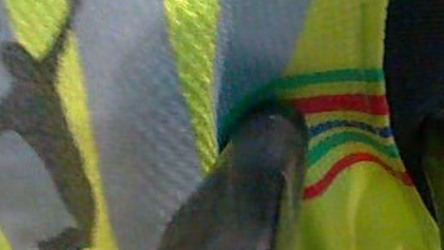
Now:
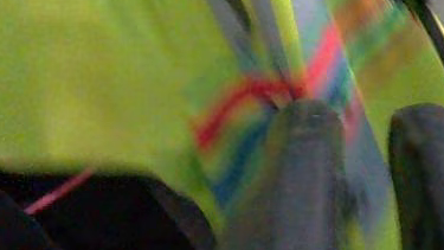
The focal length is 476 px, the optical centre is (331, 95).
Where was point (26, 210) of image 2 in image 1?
hidden
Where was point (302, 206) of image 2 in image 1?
on the gripper
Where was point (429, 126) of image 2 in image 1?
on the gripper
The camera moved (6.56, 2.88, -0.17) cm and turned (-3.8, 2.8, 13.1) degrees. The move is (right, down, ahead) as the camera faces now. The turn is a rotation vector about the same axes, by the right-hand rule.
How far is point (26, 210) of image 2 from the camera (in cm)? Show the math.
Same point in image 1: hidden, so can't triangulate
Depth: about 38.5 cm
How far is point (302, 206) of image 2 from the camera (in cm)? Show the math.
Same point in image 1: it moves with the camera, so can't triangulate
Depth: about 6.1 cm
